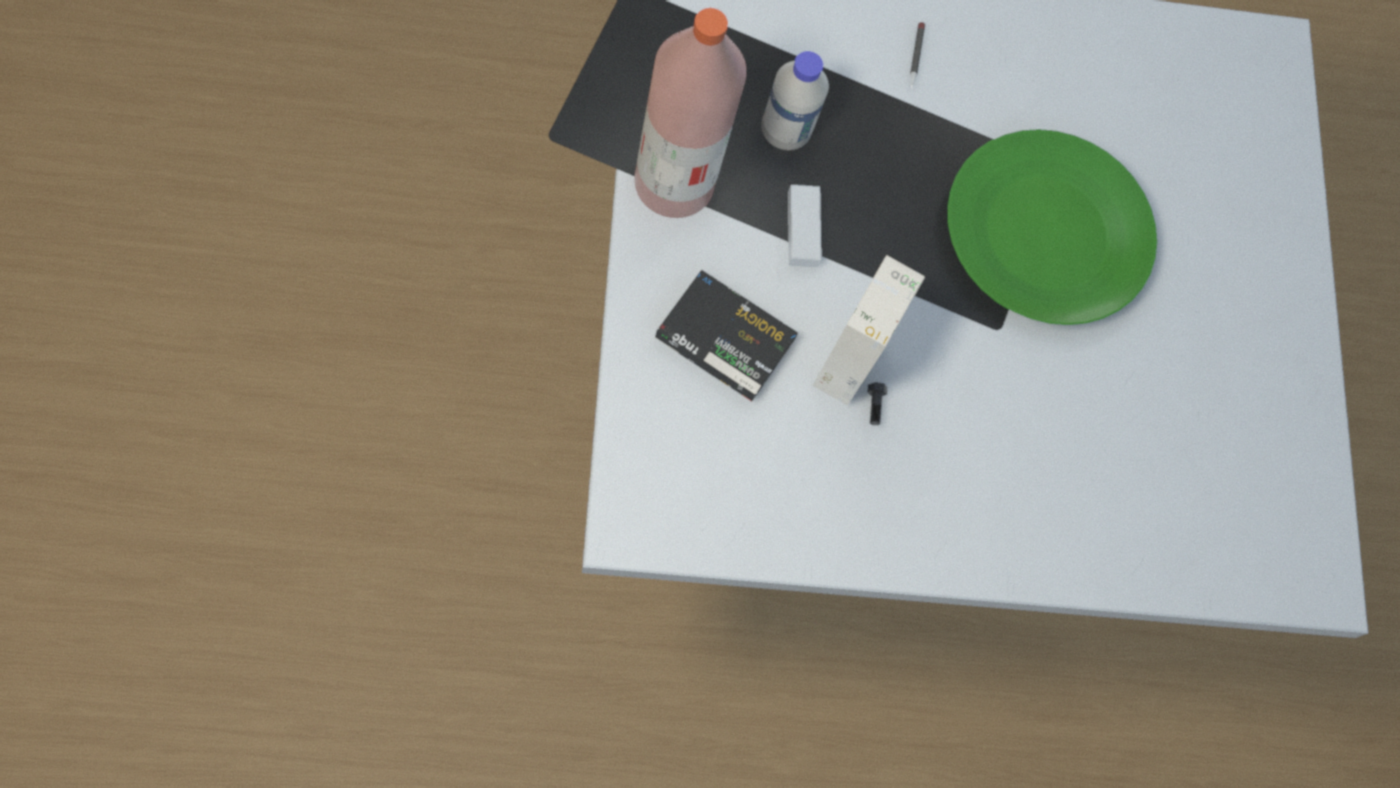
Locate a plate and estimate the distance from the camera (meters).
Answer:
(1052, 227), 1.701 meters

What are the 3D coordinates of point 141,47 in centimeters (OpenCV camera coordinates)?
(-96.9, -60.1, 263.5)

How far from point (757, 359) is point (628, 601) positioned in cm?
92.4

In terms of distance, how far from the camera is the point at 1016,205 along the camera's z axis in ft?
5.594

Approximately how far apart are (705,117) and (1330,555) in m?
0.811

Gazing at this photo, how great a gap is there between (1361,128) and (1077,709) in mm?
1288

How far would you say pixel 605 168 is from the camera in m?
2.668

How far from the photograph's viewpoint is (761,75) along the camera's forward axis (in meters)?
1.725

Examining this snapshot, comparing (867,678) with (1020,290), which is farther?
(867,678)

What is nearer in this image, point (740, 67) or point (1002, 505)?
point (740, 67)

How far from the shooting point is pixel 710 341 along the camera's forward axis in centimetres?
158.3

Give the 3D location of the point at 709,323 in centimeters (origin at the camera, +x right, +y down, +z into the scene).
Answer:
(1.0, -7.4, 159.0)

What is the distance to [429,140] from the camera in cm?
264.4

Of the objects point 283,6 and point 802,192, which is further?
point 283,6

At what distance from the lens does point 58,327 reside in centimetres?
244.9

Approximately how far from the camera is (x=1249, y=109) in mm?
1793

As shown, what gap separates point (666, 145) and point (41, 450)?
1362mm

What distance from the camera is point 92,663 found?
228.1cm
